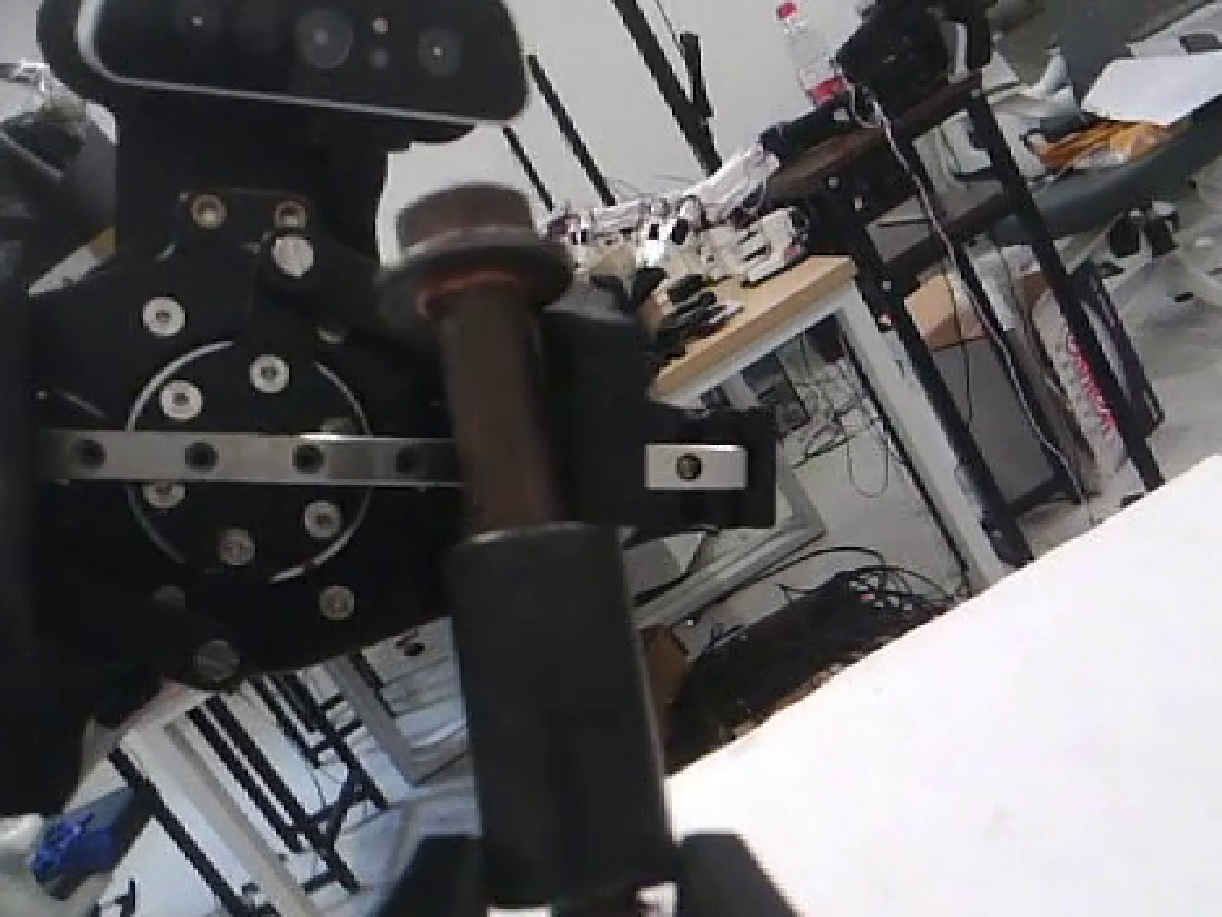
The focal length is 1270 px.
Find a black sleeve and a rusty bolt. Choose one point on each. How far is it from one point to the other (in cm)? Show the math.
Black sleeve: at (561, 728), depth ≈ 11.4 cm
Rusty bolt: at (478, 313), depth ≈ 12.9 cm
Offset across the image ≈ 4.1 cm
Depth offset = 12.9 - 11.4 = 1.5 cm
Distance = sqrt(offset across the image^2 + depth offset^2) = sqrt(4.1^2 + 1.5^2) = 4.4 cm
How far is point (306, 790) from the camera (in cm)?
305.7
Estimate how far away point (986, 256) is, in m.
2.40
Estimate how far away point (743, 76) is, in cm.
443.0
